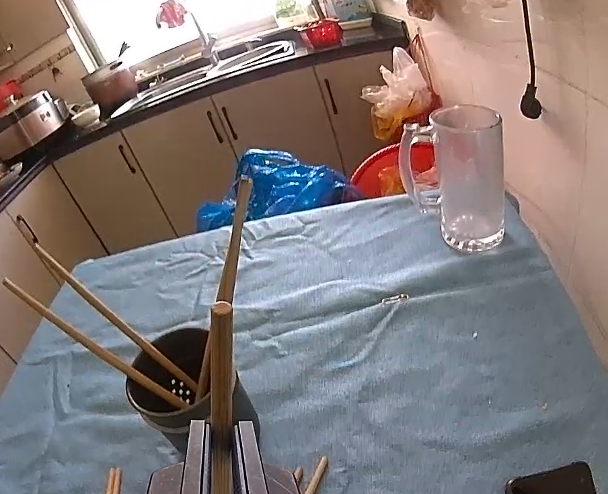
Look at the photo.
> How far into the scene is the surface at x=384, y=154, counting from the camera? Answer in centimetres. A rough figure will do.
Around 94 centimetres
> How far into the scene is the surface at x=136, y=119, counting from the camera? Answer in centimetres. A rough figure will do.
Around 139 centimetres
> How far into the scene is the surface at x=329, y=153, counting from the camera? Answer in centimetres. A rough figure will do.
Around 149 centimetres
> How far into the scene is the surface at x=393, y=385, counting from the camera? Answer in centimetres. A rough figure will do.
Around 34 centimetres
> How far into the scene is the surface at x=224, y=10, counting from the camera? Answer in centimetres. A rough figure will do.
Around 171 centimetres
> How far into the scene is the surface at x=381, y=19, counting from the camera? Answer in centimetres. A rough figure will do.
Around 145 centimetres
